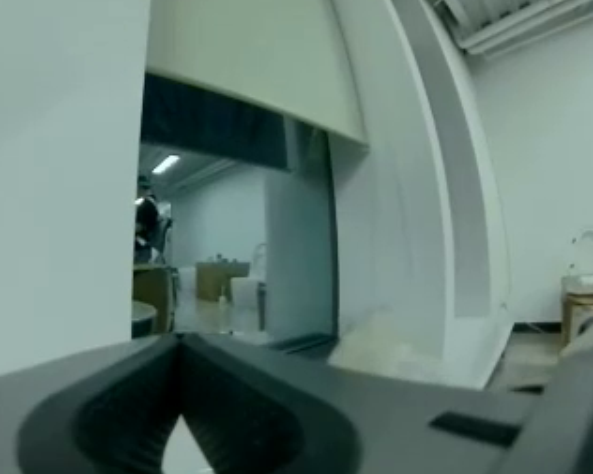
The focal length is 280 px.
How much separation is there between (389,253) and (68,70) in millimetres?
929

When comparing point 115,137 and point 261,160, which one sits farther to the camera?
point 261,160

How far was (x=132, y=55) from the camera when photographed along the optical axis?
246mm

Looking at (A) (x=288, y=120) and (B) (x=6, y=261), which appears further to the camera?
(A) (x=288, y=120)

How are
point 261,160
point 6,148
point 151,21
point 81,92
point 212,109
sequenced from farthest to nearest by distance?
point 261,160 → point 212,109 → point 151,21 → point 81,92 → point 6,148

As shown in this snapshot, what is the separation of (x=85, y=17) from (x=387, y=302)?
1005 mm

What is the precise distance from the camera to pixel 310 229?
3.739 ft

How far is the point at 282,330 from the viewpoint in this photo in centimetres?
121.4

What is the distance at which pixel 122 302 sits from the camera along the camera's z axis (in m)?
0.235

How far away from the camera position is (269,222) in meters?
1.290

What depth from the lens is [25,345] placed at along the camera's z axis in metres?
0.164

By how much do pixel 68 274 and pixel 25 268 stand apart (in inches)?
1.56

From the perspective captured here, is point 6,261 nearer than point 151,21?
Yes

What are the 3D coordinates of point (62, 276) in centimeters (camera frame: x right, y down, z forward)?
(-19.8, 4.3, 19.2)

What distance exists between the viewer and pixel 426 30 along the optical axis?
1.534 metres

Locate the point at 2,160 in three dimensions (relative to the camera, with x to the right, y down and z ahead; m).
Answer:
(-0.245, -0.062, 0.148)

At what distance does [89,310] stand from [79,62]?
0.262 meters

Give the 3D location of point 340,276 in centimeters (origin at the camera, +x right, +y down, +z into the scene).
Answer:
(15.6, 13.8, 105.4)

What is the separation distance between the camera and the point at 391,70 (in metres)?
0.883

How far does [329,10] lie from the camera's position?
0.941m

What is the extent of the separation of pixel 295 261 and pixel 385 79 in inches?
29.09

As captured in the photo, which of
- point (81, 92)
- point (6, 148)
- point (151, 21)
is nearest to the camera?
point (6, 148)

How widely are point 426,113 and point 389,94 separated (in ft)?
0.437
